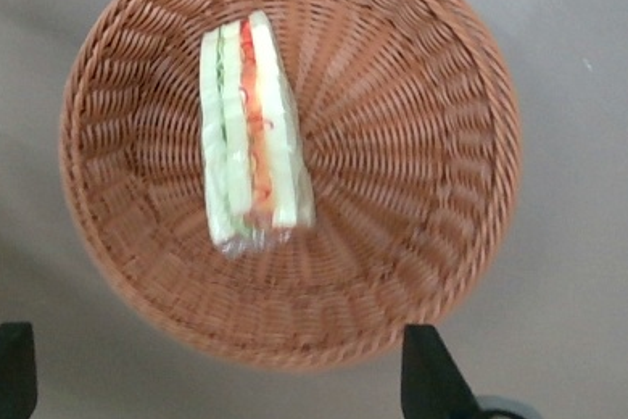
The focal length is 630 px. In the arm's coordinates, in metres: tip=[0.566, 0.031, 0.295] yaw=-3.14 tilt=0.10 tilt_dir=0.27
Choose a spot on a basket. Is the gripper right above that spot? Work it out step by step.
Basket: pixel (427, 141)
Spot straight below the gripper: (276, 166)
Error right in the image ≈ 0.096 m
Error up in the image ≈ -0.006 m, after correcting for the viewing angle (in raw pixels, the point is above the landing spot)
Image right, in the arm's axes = (cos(yaw), sin(yaw)) = (cos(-3.14), sin(-3.14)) = (-1.000, -0.002)
Image up, in the arm's axes = (-sin(yaw), cos(yaw)) = (0.002, -1.000)
Move = error right * image right + error up * image up = 0.096 * (-1.000, -0.002) + (-0.006) * (0.002, -1.000) = (-0.096, 0.006) m
Goal = tip + move = (0.566, 0.031) + (-0.096, 0.006) = (0.470, 0.037) m
Length of the move = sqrt((-0.096)^2 + 0.006^2) = 0.096 m
Lined up (within 0.02 m)? 0.096 >= 0.02, so no
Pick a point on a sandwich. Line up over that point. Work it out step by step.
Sandwich: pixel (255, 131)
Spot straight below the gripper: (276, 166)
Error right in the image ≈ -0.013 m
Error up in the image ≈ 0.016 m
Image right, in the arm's axes = (cos(yaw), sin(yaw)) = (cos(-3.14), sin(-3.14)) = (-1.000, -0.002)
Image up, in the arm's axes = (-sin(yaw), cos(yaw)) = (0.002, -1.000)
Move = error right * image right + error up * image up = -0.013 * (-1.000, -0.002) + 0.016 * (0.002, -1.000) = (0.013, -0.016) m
Goal = tip + move = (0.566, 0.031) + (0.013, -0.016) = (0.579, 0.015) m
Length of the move = sqrt(0.013^2 + (-0.016)^2) = 0.021 m
Lined up before moving (within 0.02 m)? 0.021 >= 0.02, so no
